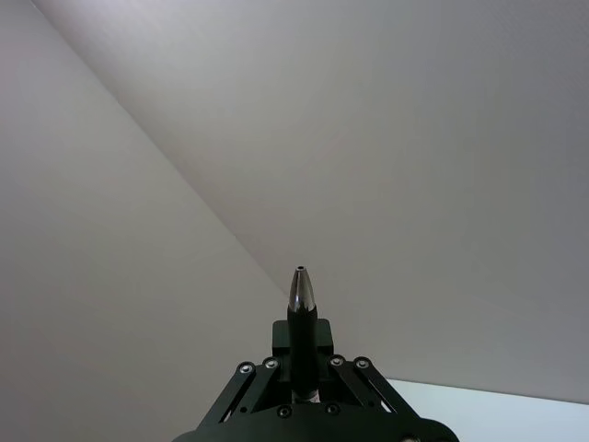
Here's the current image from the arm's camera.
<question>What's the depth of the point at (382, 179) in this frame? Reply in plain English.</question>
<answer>16.3 in.</answer>
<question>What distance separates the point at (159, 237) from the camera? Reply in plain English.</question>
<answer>About 29.0 in from the camera.</answer>
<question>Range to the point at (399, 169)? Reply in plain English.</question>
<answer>Somewhere near 15.3 in.</answer>
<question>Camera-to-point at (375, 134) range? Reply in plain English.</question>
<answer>Approximately 15.1 in.</answer>
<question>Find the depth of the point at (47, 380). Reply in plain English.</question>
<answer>The depth is 23.3 in.</answer>
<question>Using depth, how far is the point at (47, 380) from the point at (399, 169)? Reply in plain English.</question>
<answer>Approximately 25.3 in.</answer>
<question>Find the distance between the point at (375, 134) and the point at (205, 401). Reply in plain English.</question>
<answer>They're about 23.4 in apart.</answer>
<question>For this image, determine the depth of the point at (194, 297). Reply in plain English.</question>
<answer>About 29.0 in from the camera.</answer>
